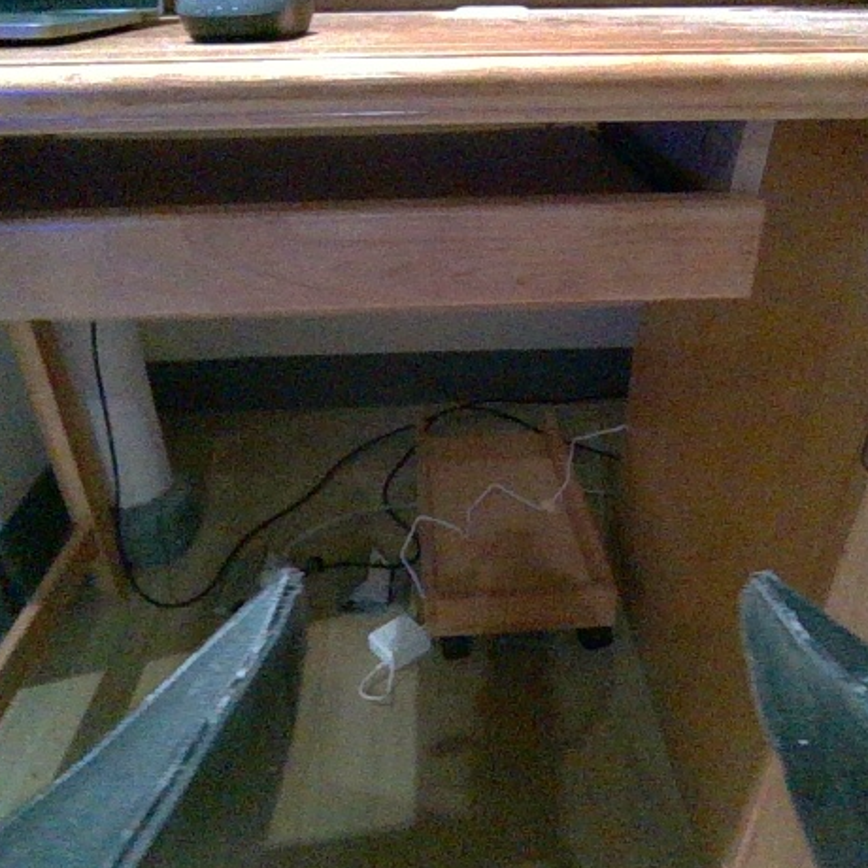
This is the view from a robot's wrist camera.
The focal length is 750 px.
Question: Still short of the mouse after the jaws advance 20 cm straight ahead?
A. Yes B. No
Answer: A. Yes

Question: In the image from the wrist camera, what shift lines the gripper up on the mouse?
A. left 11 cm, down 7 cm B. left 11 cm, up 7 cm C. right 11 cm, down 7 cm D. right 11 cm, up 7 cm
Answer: B. left 11 cm, up 7 cm

